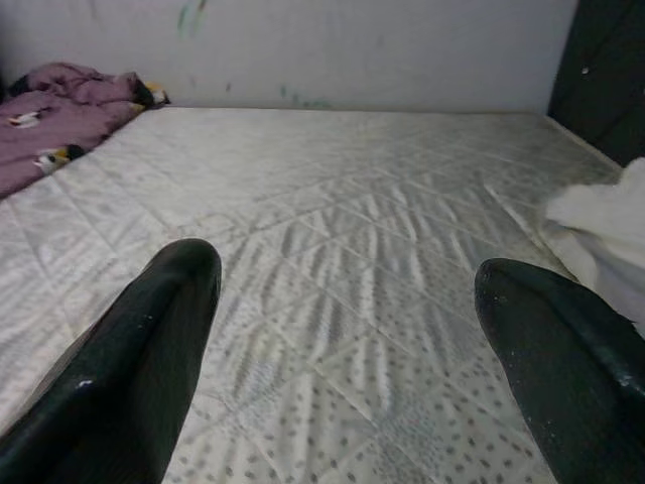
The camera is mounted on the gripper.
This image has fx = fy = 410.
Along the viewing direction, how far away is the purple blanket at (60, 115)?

approx. 1184 millimeters

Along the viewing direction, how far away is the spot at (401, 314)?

approx. 527 millimeters

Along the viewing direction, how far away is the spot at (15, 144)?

approx. 989 millimeters

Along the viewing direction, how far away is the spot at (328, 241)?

approx. 672 millimeters

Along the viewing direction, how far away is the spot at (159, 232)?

approx. 700 millimeters

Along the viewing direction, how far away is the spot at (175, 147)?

approx. 1061 millimeters

